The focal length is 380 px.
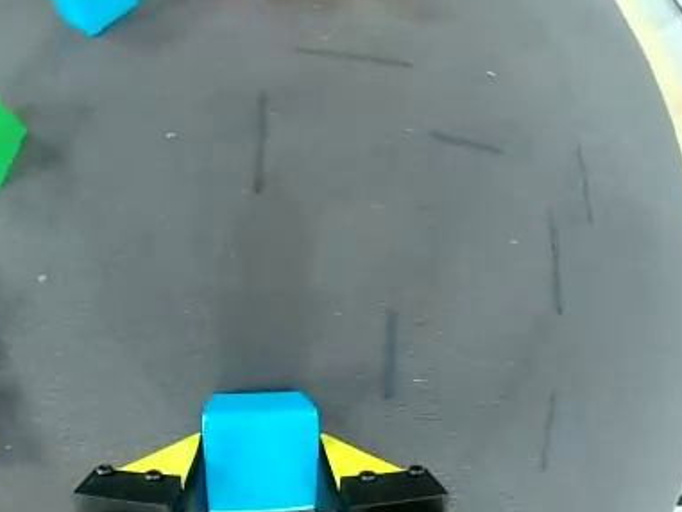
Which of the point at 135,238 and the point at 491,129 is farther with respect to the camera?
the point at 491,129

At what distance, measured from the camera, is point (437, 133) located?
14.7 cm

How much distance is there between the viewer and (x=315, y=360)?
12.0 cm

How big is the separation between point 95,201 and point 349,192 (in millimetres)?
91

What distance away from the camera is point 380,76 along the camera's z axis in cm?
14.7

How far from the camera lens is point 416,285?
13.3 cm

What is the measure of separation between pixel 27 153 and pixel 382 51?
15.6cm

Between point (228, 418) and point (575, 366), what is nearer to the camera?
point (228, 418)

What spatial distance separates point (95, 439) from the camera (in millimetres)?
98

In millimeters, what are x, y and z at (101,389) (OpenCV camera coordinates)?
(-80, 44, 103)

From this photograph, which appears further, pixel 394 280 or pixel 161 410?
pixel 394 280

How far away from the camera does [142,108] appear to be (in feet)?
0.407

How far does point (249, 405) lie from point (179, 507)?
36mm

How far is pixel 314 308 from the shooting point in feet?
0.405

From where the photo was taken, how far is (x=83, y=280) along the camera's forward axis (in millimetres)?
108

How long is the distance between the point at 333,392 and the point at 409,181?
8.1 cm

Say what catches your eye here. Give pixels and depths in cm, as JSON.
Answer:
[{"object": "held blue cube", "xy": [260, 450], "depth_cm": 8.4}]

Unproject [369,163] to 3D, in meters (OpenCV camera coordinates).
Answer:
(0.011, -0.034, 0.138)
